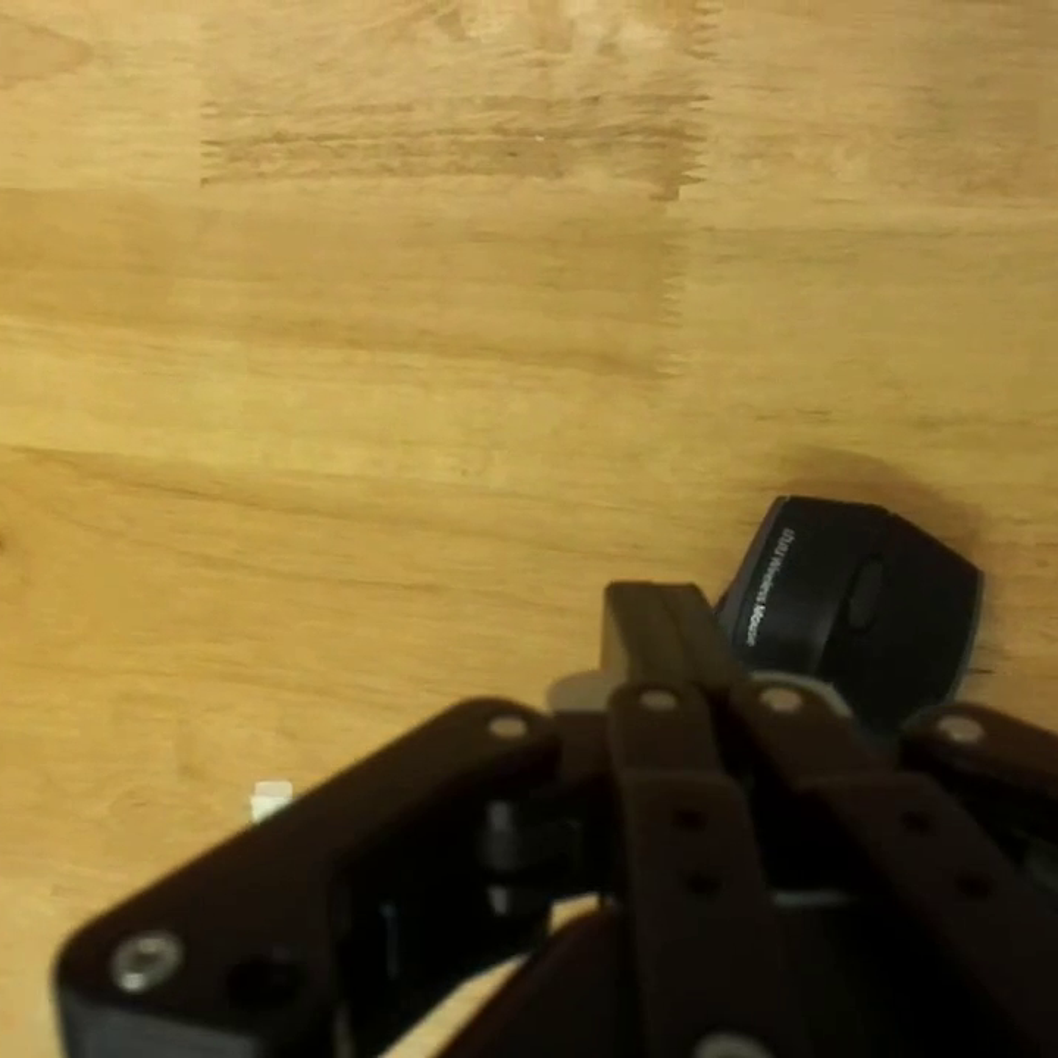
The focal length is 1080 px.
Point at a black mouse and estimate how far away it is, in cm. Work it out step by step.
Pixel: (850, 604)
Endpoints: (748, 553), (966, 667)
Apparent size = √((966 − 748)² + (667 − 553)²) = 246 px
Real size ≈ 5.7 cm
Distance = focal length × real size ÷ apparent size = 1080 × 5.7 ÷ 246 = 25.0 cm
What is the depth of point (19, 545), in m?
0.346
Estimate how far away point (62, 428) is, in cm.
33.2
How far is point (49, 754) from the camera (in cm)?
36.3
